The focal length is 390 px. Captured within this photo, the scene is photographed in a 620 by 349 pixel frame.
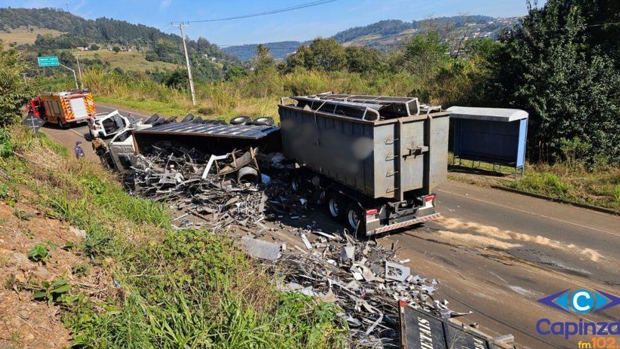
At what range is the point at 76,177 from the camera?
10141 millimetres

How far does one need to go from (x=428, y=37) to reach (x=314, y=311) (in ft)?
115

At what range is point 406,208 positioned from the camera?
30.2 ft

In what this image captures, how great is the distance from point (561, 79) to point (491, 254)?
940cm

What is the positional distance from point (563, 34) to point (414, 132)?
10.8 m

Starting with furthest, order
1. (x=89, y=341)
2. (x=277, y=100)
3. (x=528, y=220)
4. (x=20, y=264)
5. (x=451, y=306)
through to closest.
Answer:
1. (x=277, y=100)
2. (x=528, y=220)
3. (x=451, y=306)
4. (x=20, y=264)
5. (x=89, y=341)

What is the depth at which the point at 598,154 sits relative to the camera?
45.9ft

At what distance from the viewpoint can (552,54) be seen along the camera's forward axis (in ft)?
48.1

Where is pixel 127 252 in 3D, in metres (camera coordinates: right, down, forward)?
(-2.92, 1.24, 6.27)

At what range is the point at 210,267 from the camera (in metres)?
5.71

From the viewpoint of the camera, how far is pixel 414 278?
23.9ft

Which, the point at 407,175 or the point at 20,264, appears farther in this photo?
the point at 407,175

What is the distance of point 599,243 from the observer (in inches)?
343

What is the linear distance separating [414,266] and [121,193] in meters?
7.82

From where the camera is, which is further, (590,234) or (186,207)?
(186,207)

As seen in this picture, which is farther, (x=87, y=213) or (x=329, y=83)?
(x=329, y=83)

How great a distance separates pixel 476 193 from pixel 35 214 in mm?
11463

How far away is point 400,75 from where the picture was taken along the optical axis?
105 ft

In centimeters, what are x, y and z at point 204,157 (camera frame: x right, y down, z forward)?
(-350, -55, 1300)

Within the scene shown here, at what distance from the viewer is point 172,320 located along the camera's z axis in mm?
4741

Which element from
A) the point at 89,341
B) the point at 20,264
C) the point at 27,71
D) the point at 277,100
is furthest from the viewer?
the point at 277,100

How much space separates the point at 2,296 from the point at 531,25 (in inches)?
709

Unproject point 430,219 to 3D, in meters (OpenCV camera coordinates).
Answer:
(2.89, 1.08, 9.44)
